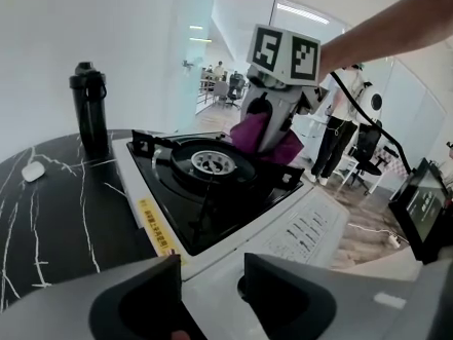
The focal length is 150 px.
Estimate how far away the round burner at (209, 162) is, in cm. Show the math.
True size ≈ 6.8 cm
Endpoints: (191, 160), (235, 165)
Size in the image = √((235 - 191)² + (165 - 160)²) = 44 px
Distance from the camera = focal length × true size / size in the image = 150 × 6.8 / 44 = 23.2 cm
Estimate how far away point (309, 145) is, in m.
2.50
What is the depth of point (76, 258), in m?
0.15
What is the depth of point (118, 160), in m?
0.19
